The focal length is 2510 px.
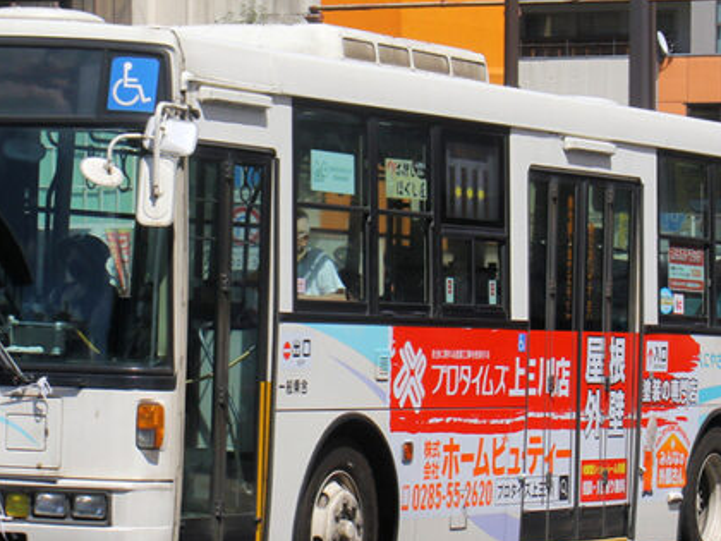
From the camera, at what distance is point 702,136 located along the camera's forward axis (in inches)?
655

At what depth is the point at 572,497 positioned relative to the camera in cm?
1509

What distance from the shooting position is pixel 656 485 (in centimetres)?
1612

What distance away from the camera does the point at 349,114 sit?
12.9 m

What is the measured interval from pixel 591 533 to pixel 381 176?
129 inches

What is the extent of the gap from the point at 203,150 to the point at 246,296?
0.75 meters

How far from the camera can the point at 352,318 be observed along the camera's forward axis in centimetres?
1285

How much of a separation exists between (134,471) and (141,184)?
50.3 inches

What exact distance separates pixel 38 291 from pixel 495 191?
12.0ft

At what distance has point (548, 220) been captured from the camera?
1480 centimetres

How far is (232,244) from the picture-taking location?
1194 centimetres

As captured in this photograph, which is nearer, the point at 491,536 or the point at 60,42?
the point at 60,42

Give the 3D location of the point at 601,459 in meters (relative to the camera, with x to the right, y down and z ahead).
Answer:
(1.47, 1.15, 15.43)

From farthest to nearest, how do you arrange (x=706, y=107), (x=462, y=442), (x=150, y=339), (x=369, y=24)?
(x=706, y=107)
(x=369, y=24)
(x=462, y=442)
(x=150, y=339)

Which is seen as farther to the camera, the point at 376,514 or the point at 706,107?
the point at 706,107

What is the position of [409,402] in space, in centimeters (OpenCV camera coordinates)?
(26, 70, 1335)

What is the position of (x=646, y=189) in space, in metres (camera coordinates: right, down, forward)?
(1.80, -0.51, 15.89)

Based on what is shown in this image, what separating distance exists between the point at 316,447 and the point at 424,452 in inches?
44.3

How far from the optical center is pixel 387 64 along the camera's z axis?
45.4 feet

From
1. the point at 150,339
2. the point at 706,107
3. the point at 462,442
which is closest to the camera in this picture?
the point at 150,339

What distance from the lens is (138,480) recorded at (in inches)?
440

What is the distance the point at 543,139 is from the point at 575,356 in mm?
1340

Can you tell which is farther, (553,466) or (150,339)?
(553,466)
